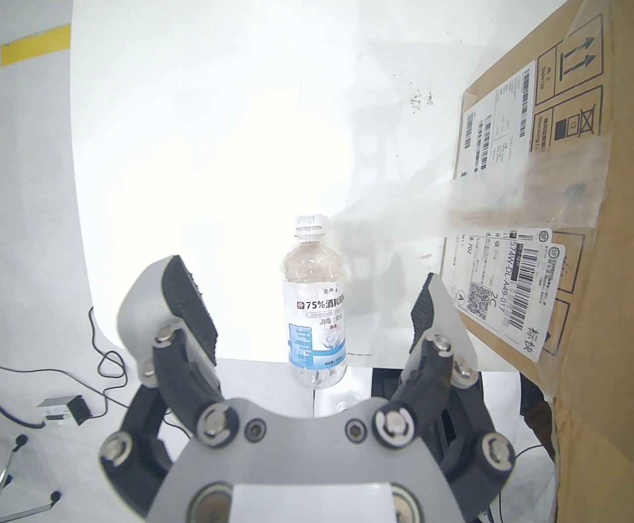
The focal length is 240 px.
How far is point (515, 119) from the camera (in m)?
0.157
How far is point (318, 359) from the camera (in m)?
0.223
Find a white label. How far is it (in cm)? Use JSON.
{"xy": [313, 307], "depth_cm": 21.5}
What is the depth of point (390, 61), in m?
0.234
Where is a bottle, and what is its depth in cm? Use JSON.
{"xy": [311, 269], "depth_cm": 21.6}
